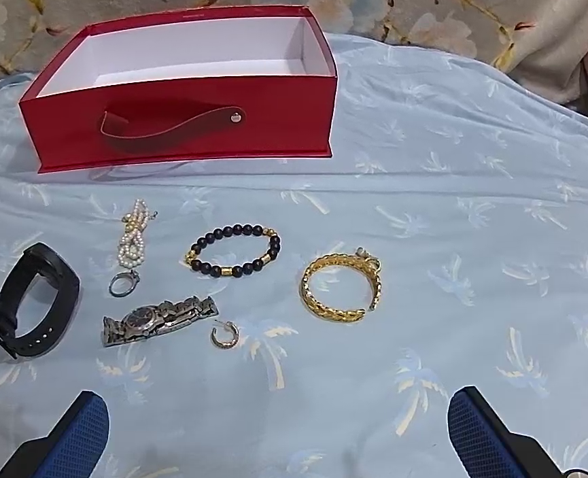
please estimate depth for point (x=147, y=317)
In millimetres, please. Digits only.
264
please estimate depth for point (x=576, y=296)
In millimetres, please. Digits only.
315
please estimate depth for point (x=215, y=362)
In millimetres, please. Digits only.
251
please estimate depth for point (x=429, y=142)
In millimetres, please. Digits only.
498
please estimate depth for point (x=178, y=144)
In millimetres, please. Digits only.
392
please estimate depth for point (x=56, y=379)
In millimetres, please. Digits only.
229
